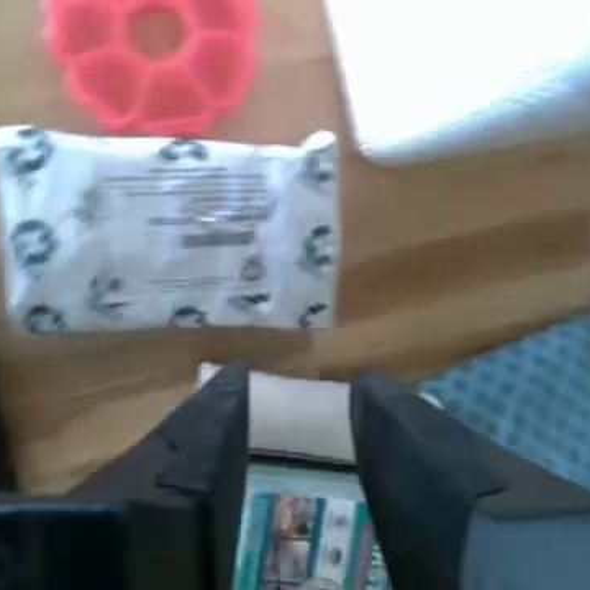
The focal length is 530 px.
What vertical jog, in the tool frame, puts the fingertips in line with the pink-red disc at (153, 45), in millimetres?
Up 91 millimetres.
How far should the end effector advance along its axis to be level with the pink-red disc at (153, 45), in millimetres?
251 millimetres.
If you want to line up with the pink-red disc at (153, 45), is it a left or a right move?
Left.
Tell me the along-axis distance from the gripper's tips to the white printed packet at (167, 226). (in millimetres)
187 millimetres.
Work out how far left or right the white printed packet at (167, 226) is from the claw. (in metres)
Left 0.059 metres.
